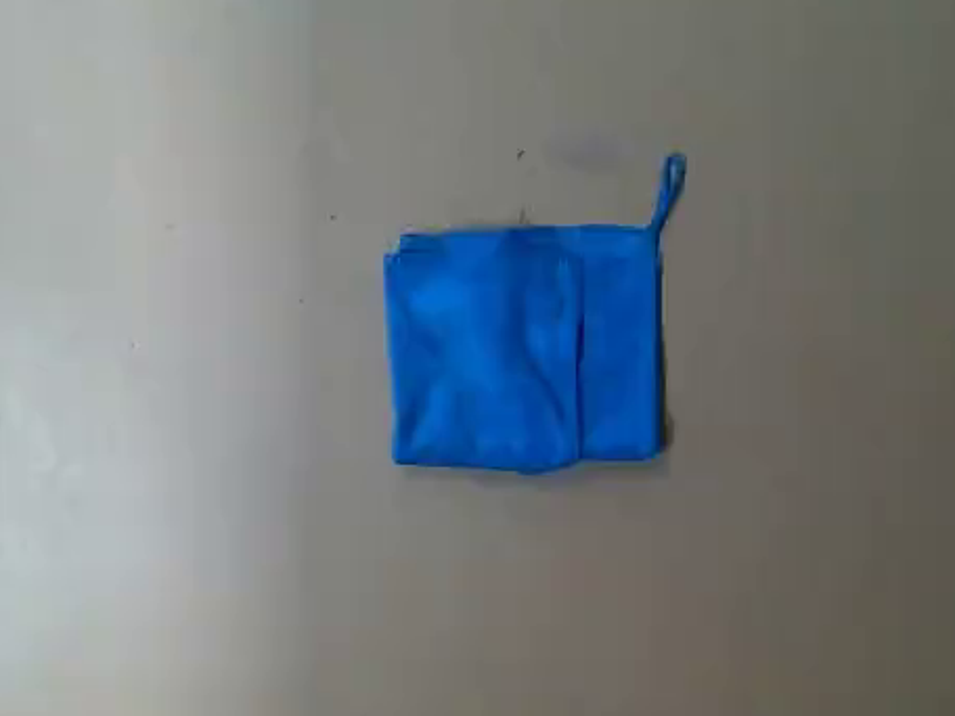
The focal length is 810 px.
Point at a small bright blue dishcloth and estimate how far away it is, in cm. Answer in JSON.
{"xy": [522, 331], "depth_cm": 50.4}
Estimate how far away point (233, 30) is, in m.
0.486
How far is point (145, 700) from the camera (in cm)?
57.5
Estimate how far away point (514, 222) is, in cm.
50.0
